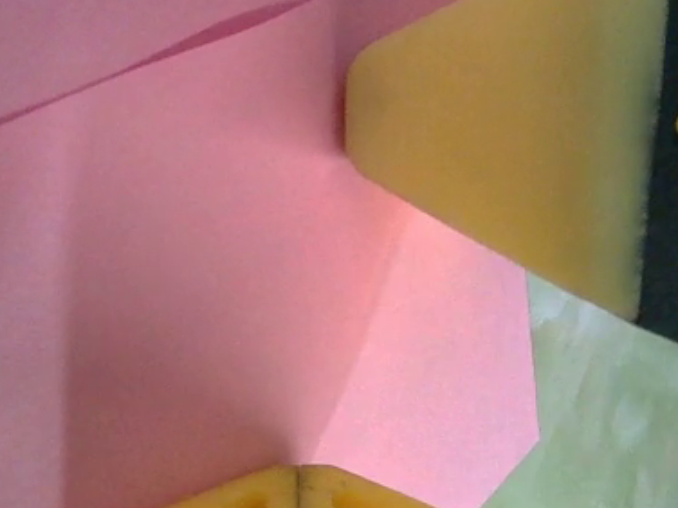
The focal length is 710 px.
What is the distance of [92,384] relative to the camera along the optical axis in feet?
0.236

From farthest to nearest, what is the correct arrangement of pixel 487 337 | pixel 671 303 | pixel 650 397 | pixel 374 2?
1. pixel 650 397
2. pixel 487 337
3. pixel 374 2
4. pixel 671 303

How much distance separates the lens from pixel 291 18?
8.3cm

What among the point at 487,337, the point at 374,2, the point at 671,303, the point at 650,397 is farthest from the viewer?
the point at 650,397

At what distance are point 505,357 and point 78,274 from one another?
0.089m

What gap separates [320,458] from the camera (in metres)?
0.101

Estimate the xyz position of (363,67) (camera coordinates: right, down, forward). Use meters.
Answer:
(0.003, -0.022, 0.085)

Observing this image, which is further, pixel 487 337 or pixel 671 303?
pixel 487 337

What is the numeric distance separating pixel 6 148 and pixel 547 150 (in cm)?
5.0

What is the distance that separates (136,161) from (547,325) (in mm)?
100

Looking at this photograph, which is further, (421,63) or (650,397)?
(650,397)

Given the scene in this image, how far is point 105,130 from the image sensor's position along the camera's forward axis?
2.68 inches

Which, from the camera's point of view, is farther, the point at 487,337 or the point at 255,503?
the point at 487,337

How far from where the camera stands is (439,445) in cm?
12.3

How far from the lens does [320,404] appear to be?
0.099m

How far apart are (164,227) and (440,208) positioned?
0.099 ft

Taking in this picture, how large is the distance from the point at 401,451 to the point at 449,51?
0.067 metres

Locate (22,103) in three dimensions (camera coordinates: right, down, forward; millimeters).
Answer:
(-28, -14, 62)

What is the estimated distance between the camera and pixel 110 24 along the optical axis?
66mm

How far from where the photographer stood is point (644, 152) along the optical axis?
0.206 ft

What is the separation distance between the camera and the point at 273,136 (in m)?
0.084

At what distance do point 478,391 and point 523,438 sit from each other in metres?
0.024

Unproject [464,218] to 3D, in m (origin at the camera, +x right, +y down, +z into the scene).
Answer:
(0.013, -0.004, 0.076)
